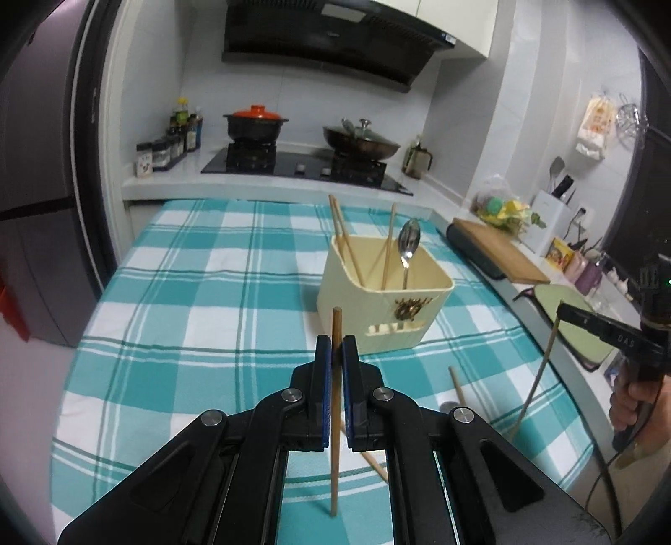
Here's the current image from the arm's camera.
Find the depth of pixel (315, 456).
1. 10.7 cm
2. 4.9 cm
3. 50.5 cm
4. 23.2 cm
4
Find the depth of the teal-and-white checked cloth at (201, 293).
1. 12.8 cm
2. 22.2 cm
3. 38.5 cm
3
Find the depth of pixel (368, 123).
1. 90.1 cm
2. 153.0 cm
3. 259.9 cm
1
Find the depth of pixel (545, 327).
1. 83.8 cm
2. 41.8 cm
2
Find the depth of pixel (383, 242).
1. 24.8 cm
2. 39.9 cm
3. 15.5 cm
2
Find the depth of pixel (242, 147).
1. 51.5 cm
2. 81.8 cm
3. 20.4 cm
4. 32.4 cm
2
